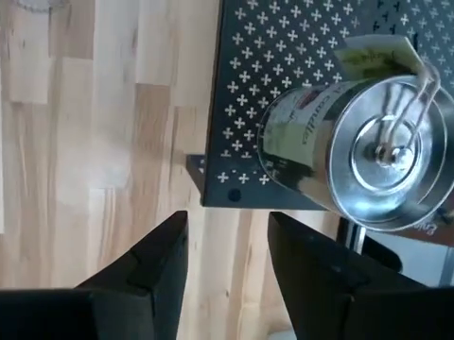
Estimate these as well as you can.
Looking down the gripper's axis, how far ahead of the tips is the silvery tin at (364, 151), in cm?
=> 4.1
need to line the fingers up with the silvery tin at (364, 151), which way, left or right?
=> right
